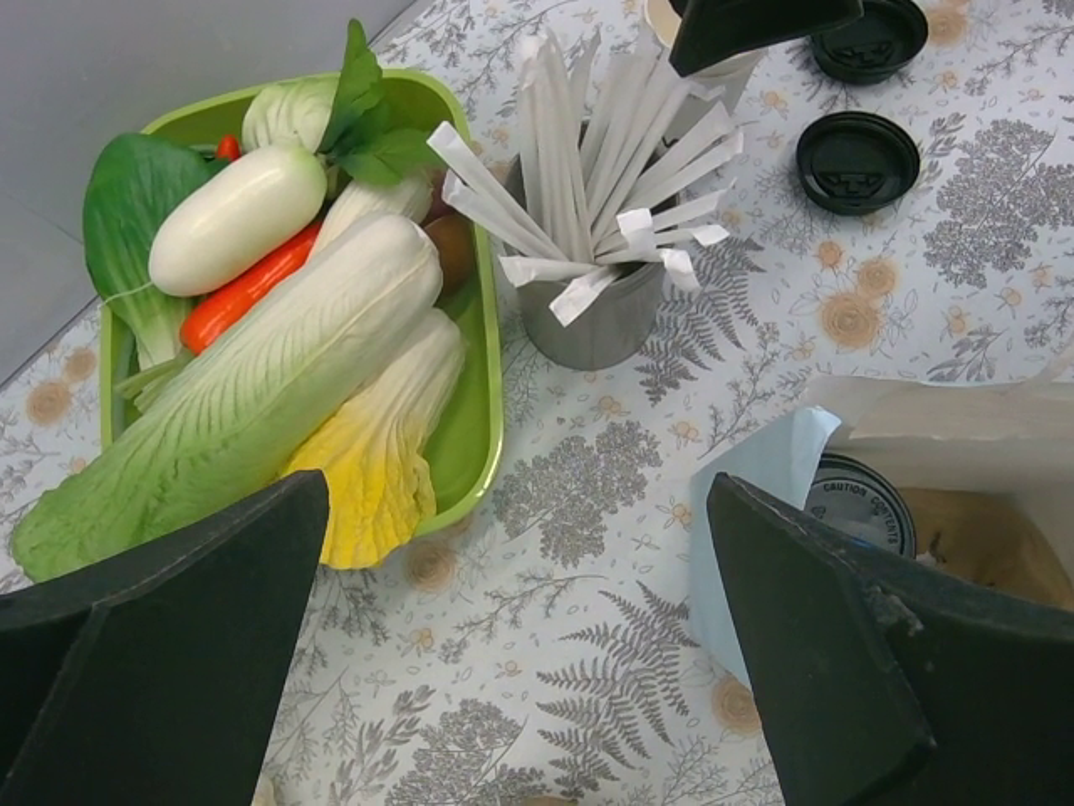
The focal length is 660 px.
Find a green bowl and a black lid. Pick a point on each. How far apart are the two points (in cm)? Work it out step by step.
Green bowl: pixel (464, 445), depth ≈ 50.0 cm
Black lid: pixel (860, 160), depth ≈ 52.0 cm
Difference across the image ≈ 38.7 cm
Depth difference = 52.0 - 50.0 = 2.0 cm
Straight-line distance = sqrt(difference across the image^2 + depth difference^2) = sqrt(38.7^2 + 2.0^2) = 38.8 cm
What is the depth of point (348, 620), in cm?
48.2
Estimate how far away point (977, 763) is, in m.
0.064
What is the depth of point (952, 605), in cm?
7.7
